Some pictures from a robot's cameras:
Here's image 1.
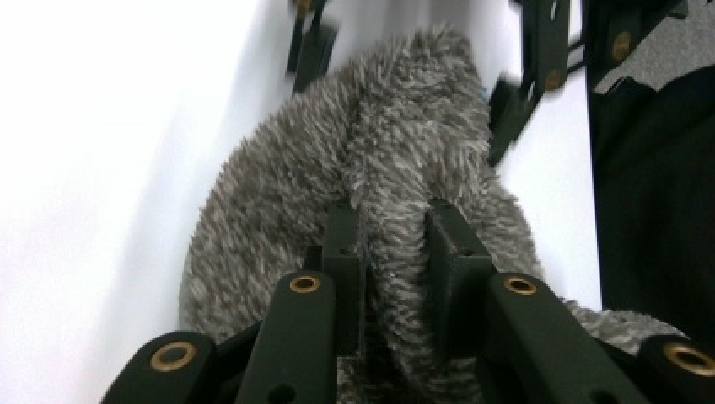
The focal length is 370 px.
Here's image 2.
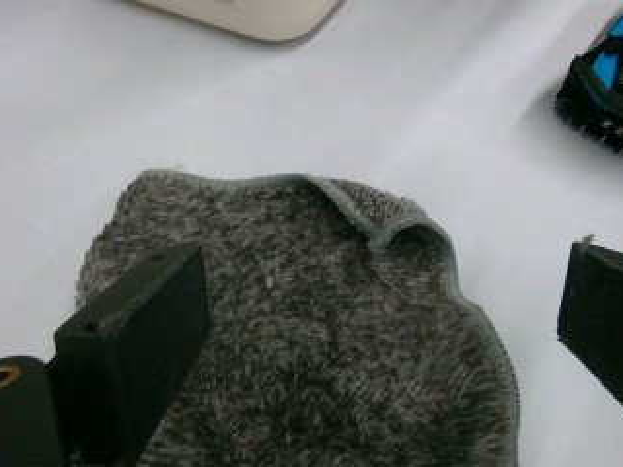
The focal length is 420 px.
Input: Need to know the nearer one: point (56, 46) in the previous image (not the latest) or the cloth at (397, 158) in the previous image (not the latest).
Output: cloth at (397, 158) in the previous image (not the latest)
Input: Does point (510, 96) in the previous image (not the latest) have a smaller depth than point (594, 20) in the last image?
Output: yes
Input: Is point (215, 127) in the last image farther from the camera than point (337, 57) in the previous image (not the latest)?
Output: yes
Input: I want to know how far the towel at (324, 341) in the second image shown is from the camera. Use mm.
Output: 131
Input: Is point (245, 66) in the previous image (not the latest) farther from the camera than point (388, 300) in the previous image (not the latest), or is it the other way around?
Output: point (245, 66) in the previous image (not the latest)
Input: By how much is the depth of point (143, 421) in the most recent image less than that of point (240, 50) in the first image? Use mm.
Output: 102
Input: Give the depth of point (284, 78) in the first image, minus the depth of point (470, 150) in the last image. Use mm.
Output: -38
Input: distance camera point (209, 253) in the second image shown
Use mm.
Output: 171
